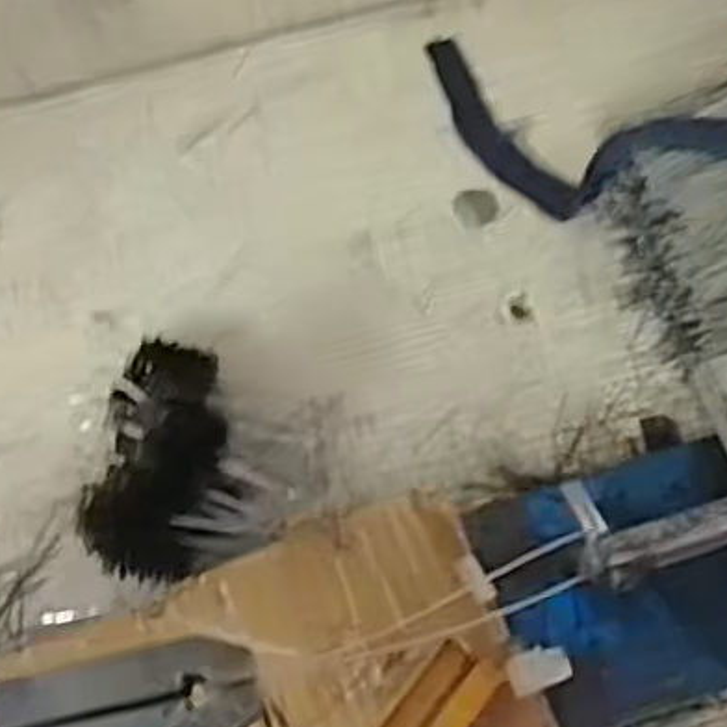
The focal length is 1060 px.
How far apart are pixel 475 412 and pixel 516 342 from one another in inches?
1.79

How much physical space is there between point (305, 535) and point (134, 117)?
279mm

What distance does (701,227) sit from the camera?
484mm

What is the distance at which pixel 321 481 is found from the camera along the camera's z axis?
50.9 cm

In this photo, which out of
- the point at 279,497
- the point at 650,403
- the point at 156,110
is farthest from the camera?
the point at 156,110

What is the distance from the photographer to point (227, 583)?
44.2 cm

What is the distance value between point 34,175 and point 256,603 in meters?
0.29

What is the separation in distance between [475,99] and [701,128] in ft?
0.48

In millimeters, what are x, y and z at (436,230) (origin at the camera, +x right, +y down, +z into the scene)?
(39, -71, 570)

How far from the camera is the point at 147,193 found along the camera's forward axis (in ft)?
1.90

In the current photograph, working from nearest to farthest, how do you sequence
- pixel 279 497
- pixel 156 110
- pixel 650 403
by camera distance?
pixel 279 497 < pixel 650 403 < pixel 156 110

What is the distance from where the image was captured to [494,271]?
0.56 meters

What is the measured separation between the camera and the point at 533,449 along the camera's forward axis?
1.697ft

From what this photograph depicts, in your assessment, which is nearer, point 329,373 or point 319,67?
point 329,373

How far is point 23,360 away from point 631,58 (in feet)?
1.26

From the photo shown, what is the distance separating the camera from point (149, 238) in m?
0.57

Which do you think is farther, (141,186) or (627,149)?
(141,186)

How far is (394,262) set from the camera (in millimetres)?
564

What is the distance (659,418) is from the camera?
1.714 ft

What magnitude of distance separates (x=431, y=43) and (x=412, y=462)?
25.8cm

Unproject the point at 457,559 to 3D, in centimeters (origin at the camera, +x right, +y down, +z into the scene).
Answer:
(3.9, 8.2, 44.4)

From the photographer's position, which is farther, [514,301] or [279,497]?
[514,301]

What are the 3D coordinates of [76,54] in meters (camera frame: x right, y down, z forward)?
(-0.162, -0.175, 0.590)
